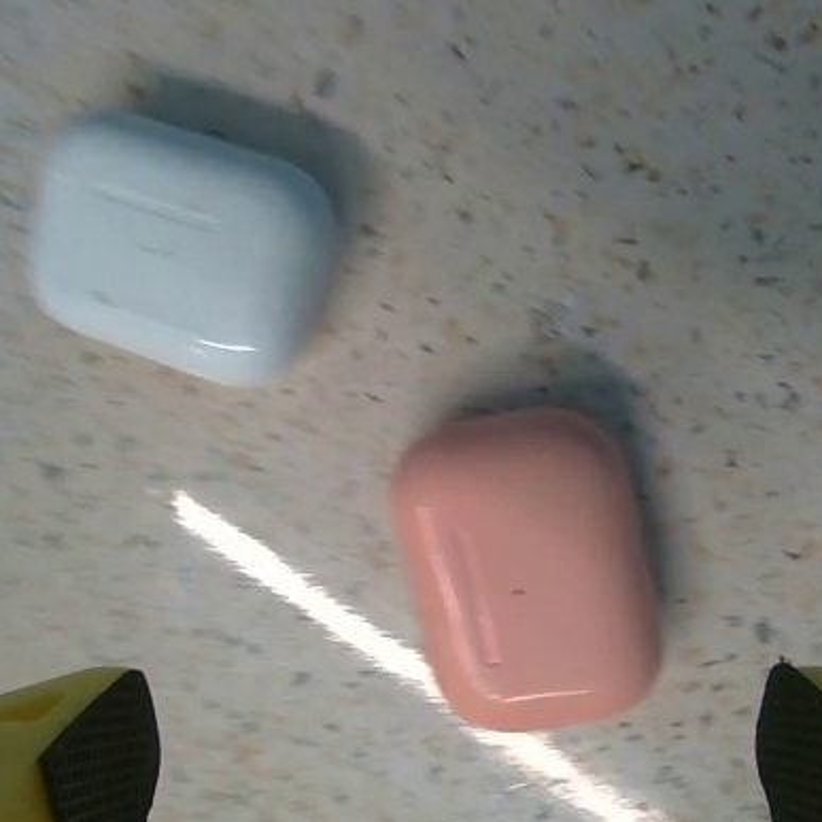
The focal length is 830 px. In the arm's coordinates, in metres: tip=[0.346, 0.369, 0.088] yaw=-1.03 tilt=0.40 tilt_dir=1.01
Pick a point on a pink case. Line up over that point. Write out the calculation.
Pink case: at (527, 566)
Going straight down, the gripper lands at: (514, 562)
Offset right in the picture ≈ 0.002 m
Offset up in the picture ≈ 0.000 m
Picture right, in the arm's axes = (cos(yaw), sin(yaw)) = (cos(-1.03), sin(-1.03)) = (0.515, -0.857)
Picture up, in the arm's axes = (-sin(yaw), cos(yaw)) = (0.857, 0.515)
Move = offset right × picture right + offset up × picture up = 0.002 × (0.515, -0.857) + 0.000 × (0.857, 0.515) = (0.001, -0.002) m
New position = tip + move = (0.346, 0.369) + (0.001, -0.002) = (0.347, 0.367) m
Distance to move = √(0.001² + (-0.002)²) = 0.002 m
Lined up before the move (within 0.02 m)? 0.002 < 0.02, so yes
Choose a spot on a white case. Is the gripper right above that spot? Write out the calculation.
White case: at (183, 249)
Going straight down, the gripper lands at: (514, 562)
Offset right in the picture ≈ -0.061 m
Offset up in the picture ≈ 0.056 m
Picture right, in the arm's axes = (cos(yaw), sin(yaw)) = (cos(-1.03), sin(-1.03)) = (0.515, -0.857)
Picture up, in the arm's axes = (-sin(yaw), cos(yaw)) = (0.857, 0.515)
Move = offset right × picture right + offset up × picture up = -0.061 × (0.515, -0.857) + 0.056 × (0.857, 0.515) = (0.017, 0.081) m
New position = tip + move = (0.346, 0.369) + (0.017, 0.081) = (0.363, 0.450) m
Distance to move = √(0.017² + 0.081²) = 0.083 m
Lined up (within 0.02 m)? 0.083 ≥ 0.02, so no
